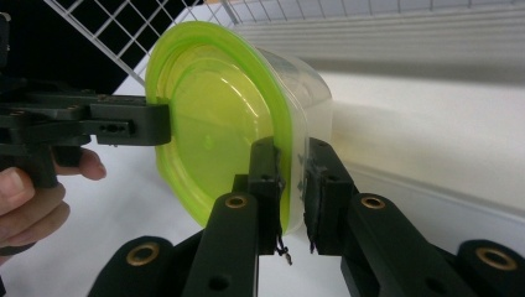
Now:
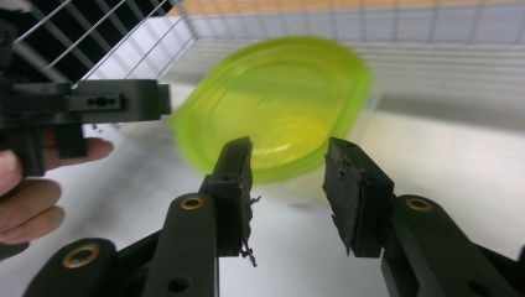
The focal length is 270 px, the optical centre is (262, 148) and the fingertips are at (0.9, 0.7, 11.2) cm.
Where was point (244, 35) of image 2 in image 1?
[279, 16]
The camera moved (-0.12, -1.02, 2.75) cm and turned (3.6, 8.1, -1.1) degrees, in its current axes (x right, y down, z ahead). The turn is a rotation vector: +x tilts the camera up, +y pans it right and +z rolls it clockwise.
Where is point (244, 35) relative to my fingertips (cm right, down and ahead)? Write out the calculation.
Match in image 1: (279, 16)
Lens distortion: small
Corrected for the turn = (279, 16) rotated by (-3.6, -8.1, 1.1) degrees = (243, 36)
Disparity in x = 243 - 244 = -1 px, too small to triangulate
Depth by eye ≈ 31.1 cm
Right of the camera = (x - centre x) * depth / focal length = (244 - 262) * 31.1 / 270 = -2.1 cm
Down from the camera = (y - centre y) * depth / focal length = (35 - 148) * 31.1 / 270 = -13.0 cm
From the fingertips = (right, down, depth) - fingertips = (-2.1, -13.0, 31.1) - (0.9, 0.7, 11.2) = (-3.0, -13.7, 19.9) cm
Between the fingers? no
